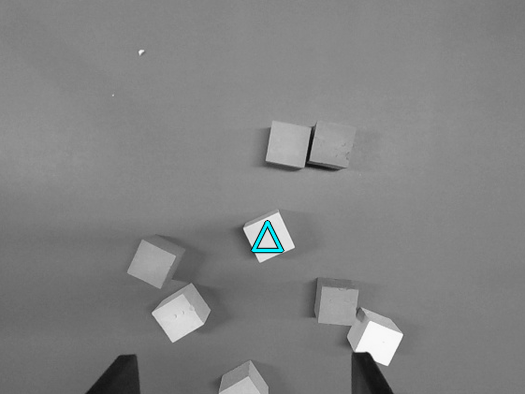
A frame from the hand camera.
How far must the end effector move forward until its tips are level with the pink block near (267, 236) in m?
Roughly 0.384 meters.
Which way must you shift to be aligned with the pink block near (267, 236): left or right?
Right.
